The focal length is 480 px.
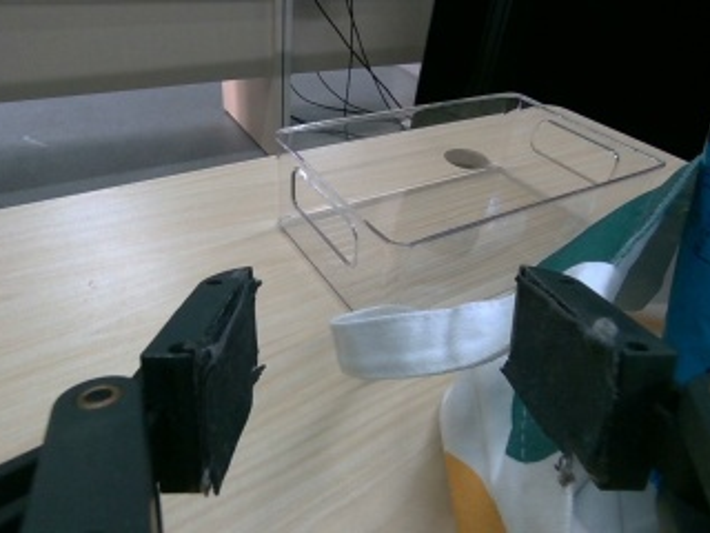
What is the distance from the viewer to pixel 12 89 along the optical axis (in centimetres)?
120.7

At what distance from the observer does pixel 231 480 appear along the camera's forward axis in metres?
0.225

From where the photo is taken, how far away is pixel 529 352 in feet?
0.310

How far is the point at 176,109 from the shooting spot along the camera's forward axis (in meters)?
2.036

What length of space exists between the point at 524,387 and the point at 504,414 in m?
0.149

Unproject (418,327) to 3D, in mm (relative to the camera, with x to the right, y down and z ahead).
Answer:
(23, 23, 179)

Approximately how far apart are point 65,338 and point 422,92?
4.563 feet

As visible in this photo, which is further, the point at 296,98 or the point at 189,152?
the point at 296,98

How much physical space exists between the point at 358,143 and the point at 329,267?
0.113 meters

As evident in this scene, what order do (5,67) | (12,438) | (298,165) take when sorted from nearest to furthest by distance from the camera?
(12,438), (298,165), (5,67)

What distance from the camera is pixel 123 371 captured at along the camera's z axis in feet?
0.866

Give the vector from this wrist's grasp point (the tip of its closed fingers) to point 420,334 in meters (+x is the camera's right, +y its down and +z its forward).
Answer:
(0.016, 0.017, 0.065)

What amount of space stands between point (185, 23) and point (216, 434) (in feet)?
4.991

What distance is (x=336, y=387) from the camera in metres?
0.272

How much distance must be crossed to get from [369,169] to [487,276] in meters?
0.144

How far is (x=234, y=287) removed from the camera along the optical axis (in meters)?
0.091

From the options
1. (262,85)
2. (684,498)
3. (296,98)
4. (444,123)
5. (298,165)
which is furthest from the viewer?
(296,98)

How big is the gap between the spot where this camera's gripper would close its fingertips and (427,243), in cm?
14.6

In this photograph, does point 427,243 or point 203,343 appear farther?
point 427,243

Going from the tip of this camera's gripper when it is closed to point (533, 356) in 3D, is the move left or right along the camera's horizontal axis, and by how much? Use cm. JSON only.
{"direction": "right", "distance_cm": 2.6}

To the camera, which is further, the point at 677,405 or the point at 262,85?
the point at 262,85

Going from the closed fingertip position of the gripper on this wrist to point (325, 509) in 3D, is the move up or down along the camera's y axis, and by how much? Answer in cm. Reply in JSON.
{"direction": "down", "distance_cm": 10.3}

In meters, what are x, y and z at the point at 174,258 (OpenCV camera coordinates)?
(-0.130, -0.006, 0.345)

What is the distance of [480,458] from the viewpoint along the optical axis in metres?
0.220

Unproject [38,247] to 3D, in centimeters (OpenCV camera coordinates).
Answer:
(-22.4, -1.3, 33.8)

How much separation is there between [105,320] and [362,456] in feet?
0.576

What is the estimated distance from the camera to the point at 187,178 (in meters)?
0.431
